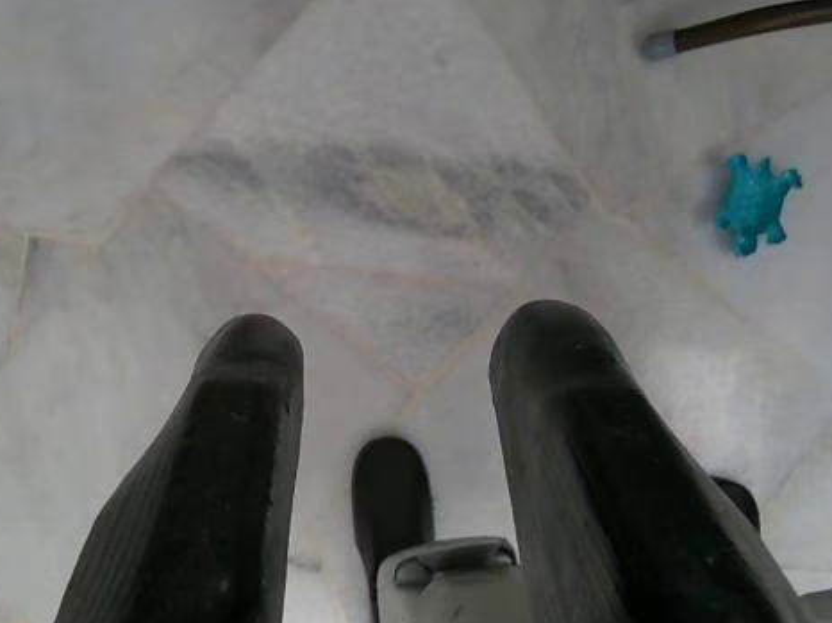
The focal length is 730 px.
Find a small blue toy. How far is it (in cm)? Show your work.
Location: (757, 202)
Opposite edges: (747, 256), (767, 160)
Span in the image = √((767 − 747)² + (256 − 160)²) = 98 px
Actual span ≈ 9.1 cm
Distance = focal length × actual span ÷ span in the image = 730 × 9.1 ÷ 98 = 67.8 cm
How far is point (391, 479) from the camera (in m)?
0.637
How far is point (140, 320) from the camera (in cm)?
66.4
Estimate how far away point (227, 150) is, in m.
0.674
